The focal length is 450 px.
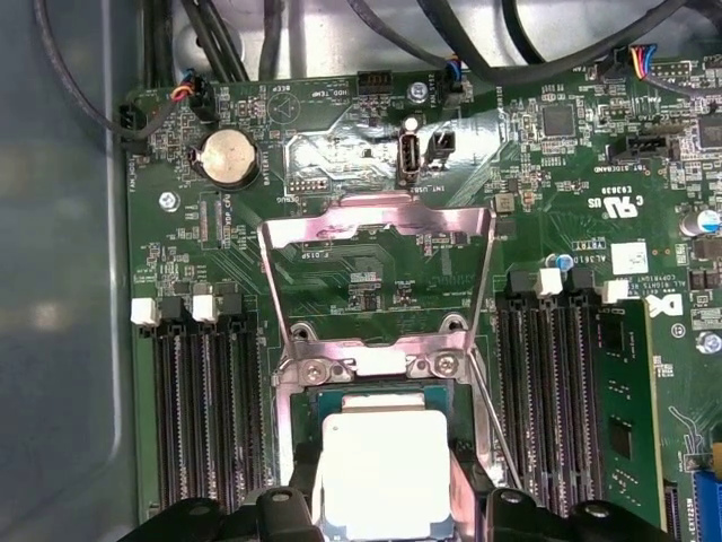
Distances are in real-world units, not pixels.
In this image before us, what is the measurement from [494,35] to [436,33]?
0.024m

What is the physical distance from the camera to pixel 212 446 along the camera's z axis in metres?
0.160

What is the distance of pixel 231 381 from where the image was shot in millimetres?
161

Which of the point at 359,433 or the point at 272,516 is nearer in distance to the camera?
the point at 272,516

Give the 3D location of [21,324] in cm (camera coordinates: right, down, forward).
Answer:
(-8.7, 1.3, 11.5)

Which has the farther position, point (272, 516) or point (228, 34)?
point (228, 34)

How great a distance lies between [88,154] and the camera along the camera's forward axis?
5.83 inches

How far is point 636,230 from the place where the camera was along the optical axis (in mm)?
164

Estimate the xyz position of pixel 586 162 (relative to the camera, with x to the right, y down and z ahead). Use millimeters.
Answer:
(85, -42, 165)

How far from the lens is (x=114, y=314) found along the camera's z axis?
0.157 m

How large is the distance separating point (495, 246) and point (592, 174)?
46 millimetres

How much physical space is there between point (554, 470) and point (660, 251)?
8.9 centimetres

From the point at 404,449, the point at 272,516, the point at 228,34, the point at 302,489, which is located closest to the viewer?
the point at 272,516

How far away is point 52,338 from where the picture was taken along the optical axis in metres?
0.126

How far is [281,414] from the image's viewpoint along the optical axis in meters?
0.160

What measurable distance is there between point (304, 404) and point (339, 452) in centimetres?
2.1

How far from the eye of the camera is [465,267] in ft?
0.538
